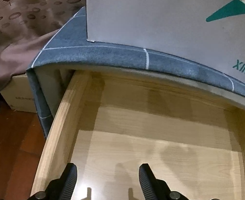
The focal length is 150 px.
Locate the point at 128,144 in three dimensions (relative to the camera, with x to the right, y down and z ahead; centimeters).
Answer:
(1.2, 7.6, 24.8)

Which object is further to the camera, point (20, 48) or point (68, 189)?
point (20, 48)

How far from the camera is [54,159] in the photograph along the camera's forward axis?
152 mm

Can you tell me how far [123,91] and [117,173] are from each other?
6.72 inches

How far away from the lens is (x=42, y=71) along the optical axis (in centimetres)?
16.7

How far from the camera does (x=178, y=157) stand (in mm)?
246

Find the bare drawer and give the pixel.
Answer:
[157,143]

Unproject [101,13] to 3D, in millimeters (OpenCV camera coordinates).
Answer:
(-21, -102, 152)

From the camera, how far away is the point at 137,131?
0.27 meters

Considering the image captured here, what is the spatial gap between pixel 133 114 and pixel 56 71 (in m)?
0.16

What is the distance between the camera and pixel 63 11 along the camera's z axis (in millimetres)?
425

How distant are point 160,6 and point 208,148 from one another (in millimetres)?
275

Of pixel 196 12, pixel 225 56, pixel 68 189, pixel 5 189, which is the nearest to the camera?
pixel 68 189

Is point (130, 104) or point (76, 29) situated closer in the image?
point (76, 29)

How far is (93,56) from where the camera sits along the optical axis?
0.495 feet

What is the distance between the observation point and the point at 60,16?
440mm

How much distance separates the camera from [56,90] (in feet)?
0.68

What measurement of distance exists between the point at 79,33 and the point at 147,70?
0.11 m
